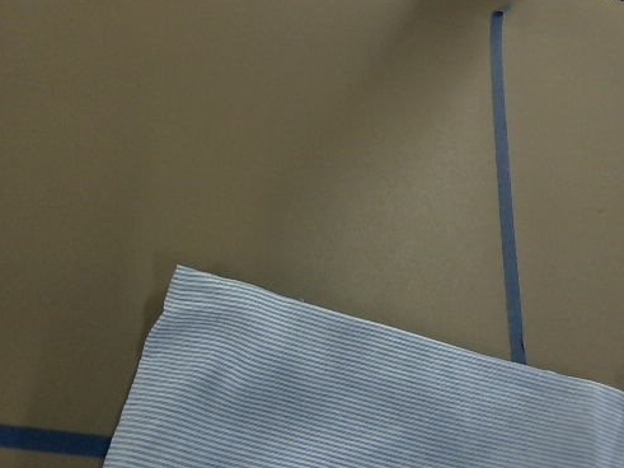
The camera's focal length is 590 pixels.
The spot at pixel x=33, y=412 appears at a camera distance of 277 millimetres.
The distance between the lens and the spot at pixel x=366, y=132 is 393 millimetres.
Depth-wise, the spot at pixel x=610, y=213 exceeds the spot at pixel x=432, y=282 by 59 millimetres.
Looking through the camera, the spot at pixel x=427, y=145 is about 402 millimetres away.
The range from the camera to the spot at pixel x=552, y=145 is 431 millimetres.
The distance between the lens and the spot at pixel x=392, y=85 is 414 millimetres.
